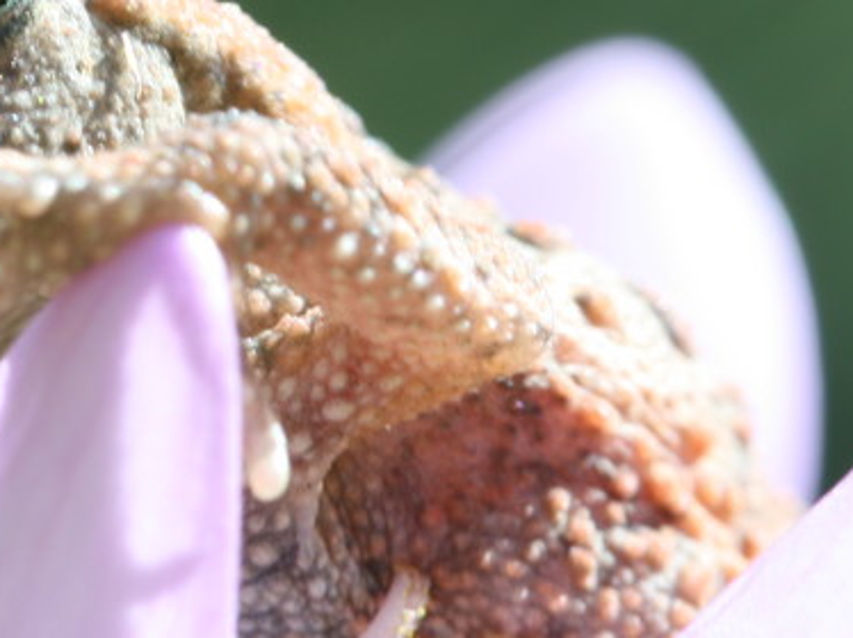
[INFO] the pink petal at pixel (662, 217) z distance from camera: 7.2 centimeters.
